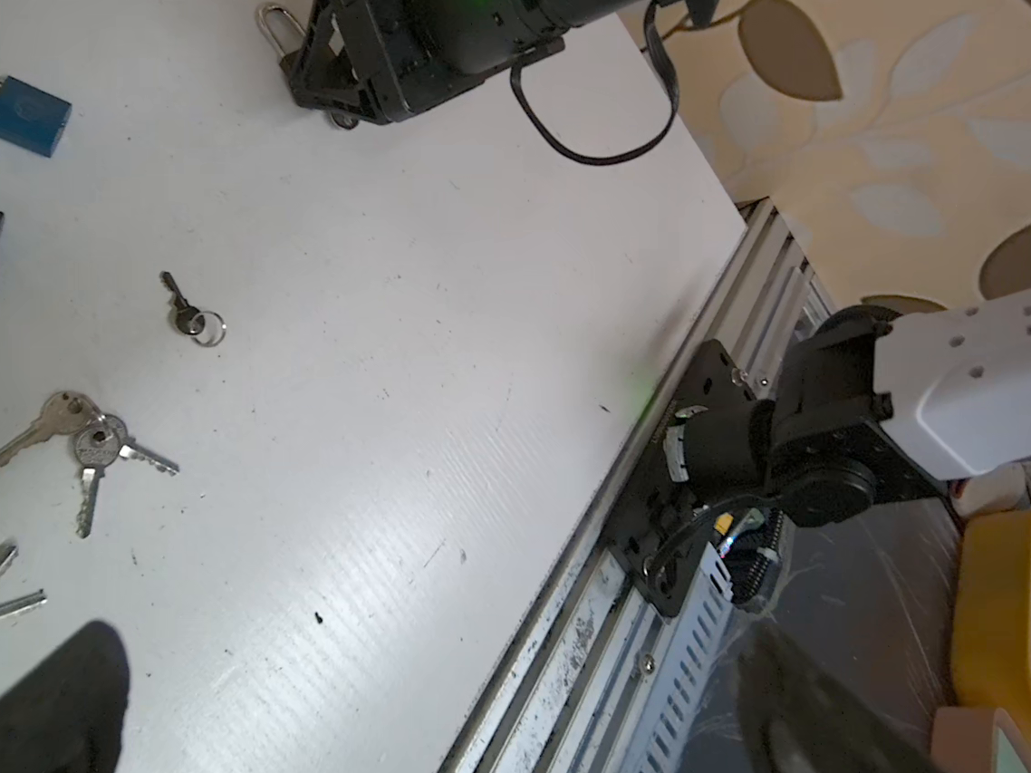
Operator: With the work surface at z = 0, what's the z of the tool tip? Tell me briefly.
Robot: To bring its tips level with the work surface, the hand must descend 7.4 in.
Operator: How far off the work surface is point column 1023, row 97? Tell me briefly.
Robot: Relative to the work surface, the height of point column 1023, row 97 is 7.4 in.
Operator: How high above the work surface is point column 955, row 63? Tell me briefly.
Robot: Measured up from the work surface, point column 955, row 63 is at 6.5 in.
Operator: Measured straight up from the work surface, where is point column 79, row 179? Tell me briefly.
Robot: Measured up from the work surface, point column 79, row 179 is at 0.0 in.
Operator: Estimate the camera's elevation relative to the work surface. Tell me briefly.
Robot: The camera is 10.9 in above the work surface.
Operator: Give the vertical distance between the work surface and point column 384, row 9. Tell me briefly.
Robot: Relative to the work surface, the height of point column 384, row 9 is 4.1 in.
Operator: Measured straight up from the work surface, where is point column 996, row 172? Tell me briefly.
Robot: Relative to the work surface, the height of point column 996, row 172 is 6.1 in.
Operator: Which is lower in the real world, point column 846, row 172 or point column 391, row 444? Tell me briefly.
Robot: The one that's lower is point column 391, row 444.
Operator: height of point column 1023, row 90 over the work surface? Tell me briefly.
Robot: Relative to the work surface, the height of point column 1023, row 90 is 7.5 in.
